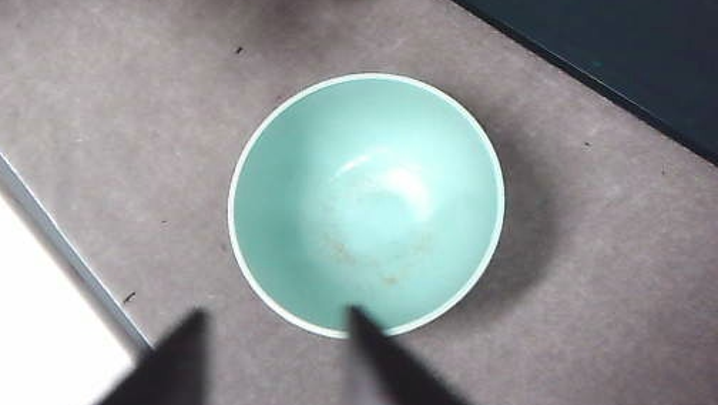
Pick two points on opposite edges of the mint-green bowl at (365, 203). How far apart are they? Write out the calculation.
Real size ≈ 12.2 cm
Opposite edges: (228, 211), (504, 196)
Size in pixels = √((504 - 228)² + (211 - 196)²) = 276 px
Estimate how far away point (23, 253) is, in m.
0.381
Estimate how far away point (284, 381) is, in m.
0.317
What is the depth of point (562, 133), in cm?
31.6
